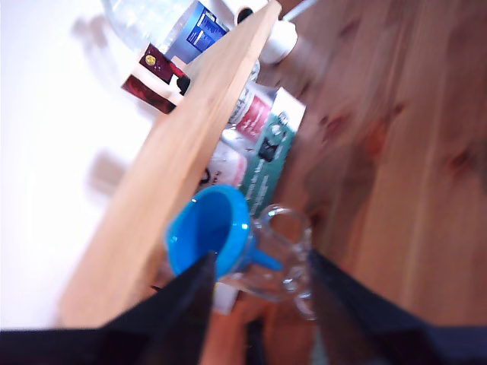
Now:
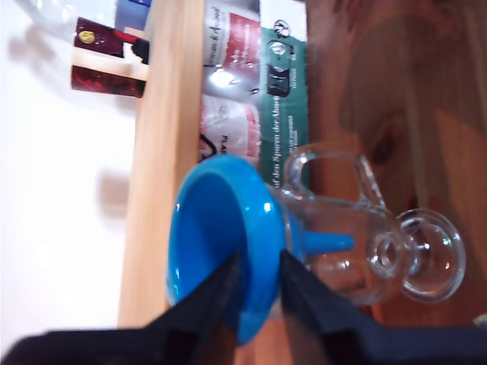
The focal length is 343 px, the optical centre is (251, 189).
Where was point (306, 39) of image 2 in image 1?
[296, 131]
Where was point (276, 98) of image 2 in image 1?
[262, 160]
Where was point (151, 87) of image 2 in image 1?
[180, 113]
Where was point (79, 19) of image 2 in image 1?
[149, 45]
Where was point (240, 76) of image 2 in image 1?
[244, 137]
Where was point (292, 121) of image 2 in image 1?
[266, 179]
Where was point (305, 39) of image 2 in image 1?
[295, 131]
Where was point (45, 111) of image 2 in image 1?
[79, 85]
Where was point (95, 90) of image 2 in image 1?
[137, 96]
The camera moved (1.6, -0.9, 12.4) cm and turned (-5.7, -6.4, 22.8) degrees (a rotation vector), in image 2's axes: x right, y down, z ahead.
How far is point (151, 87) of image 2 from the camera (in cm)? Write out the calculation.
In image 1: (180, 113)
Lens distortion: small
Corrected for the turn = (180, 113) rotated by (5.7, 6.4, -22.8) degrees = (187, 106)
Disparity in x = 187 - 151 = 36 px
Pixels from centre = 187 - 251 = -64 px
Depth = (focal length · move right - pixels from centre · move ahead) / disparity = (343 · 1.6 - (-64) · 12.4) / 36 = (548.8 - (-793.6)) / 36 = 1342.4 / 36 = 37.3 cm
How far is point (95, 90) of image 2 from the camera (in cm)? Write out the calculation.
In image 1: (137, 96)
Lens distortion: small
Corrected for the turn = (137, 96) rotated by (5.7, 6.4, -22.8) degrees = (142, 107)
Disparity in x = 142 - 95 = 47 px
Pixels from centre = 142 - 251 = -109 px
Depth = (focal length · move right - pixels from centre · move ahead) / disparity = (343 · 1.6 - (-109) · 12.4) / 47 = (548.8 - (-1351.6)) / 47 = 1900.4 / 47 = 40.4 cm
